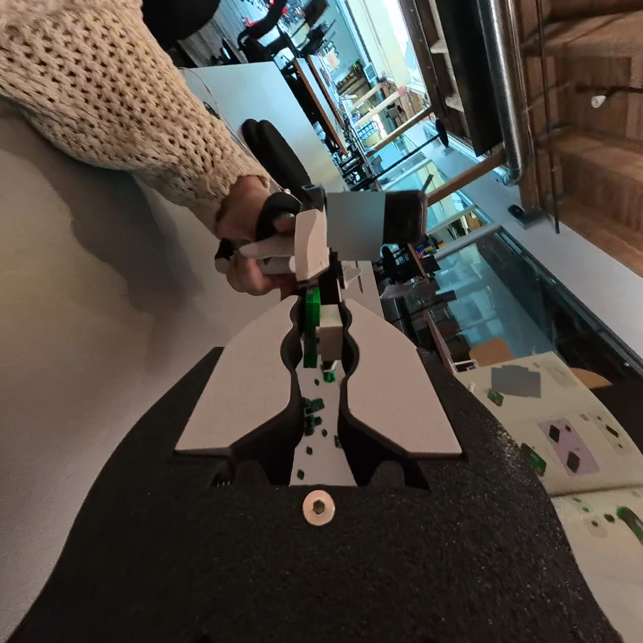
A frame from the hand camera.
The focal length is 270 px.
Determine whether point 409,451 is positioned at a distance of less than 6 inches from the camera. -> Yes
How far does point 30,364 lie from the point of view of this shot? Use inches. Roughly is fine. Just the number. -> 6
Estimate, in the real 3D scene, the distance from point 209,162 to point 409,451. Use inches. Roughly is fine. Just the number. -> 10
